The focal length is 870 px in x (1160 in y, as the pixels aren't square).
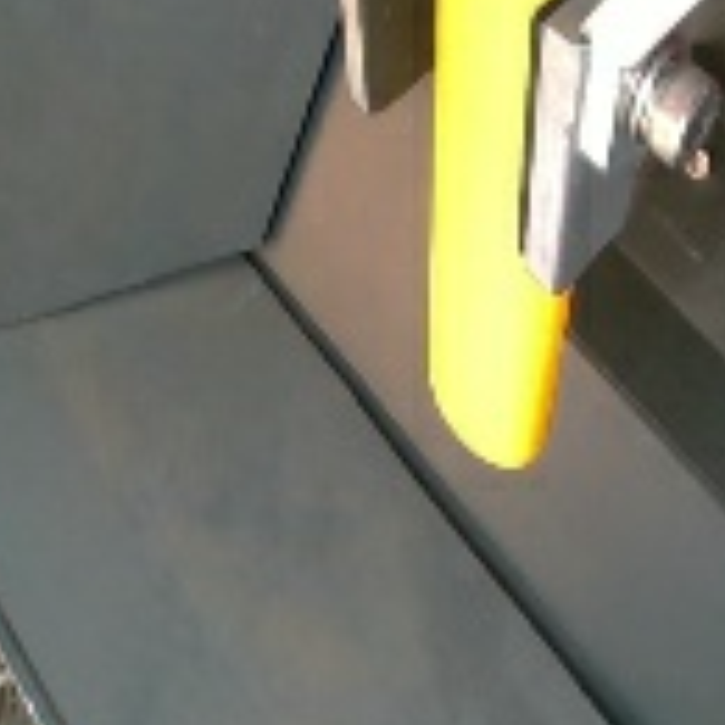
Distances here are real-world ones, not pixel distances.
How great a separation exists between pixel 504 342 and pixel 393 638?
31.0 centimetres

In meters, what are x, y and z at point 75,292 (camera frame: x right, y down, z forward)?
(-0.171, -0.032, 0.538)

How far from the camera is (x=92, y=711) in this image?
1.544 ft

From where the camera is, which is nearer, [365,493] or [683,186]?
[683,186]

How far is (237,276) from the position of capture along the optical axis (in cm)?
53.4

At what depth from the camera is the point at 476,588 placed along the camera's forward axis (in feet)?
1.49

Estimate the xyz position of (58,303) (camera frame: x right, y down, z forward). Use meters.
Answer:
(-0.182, -0.027, 0.541)

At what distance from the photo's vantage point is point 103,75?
0.47 meters

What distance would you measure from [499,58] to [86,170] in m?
0.42

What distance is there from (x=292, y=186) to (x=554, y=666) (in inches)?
9.73

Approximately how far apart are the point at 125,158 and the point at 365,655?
24.4cm

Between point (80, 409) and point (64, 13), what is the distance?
16.8 centimetres

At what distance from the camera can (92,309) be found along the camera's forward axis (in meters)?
0.54

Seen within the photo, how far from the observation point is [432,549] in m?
0.47

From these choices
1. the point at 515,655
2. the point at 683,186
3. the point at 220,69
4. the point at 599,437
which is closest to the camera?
the point at 683,186

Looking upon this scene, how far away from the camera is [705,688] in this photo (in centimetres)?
40.2

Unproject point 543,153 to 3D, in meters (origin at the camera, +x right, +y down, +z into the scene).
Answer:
(0.024, -0.021, 0.112)

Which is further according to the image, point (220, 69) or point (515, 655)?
point (220, 69)

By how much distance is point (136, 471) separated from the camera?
50.6 centimetres

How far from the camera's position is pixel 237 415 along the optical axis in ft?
1.66

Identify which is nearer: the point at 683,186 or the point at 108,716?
the point at 683,186

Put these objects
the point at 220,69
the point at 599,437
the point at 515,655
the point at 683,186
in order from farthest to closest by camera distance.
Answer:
the point at 220,69
the point at 515,655
the point at 599,437
the point at 683,186

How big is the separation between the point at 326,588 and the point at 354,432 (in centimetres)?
6.6
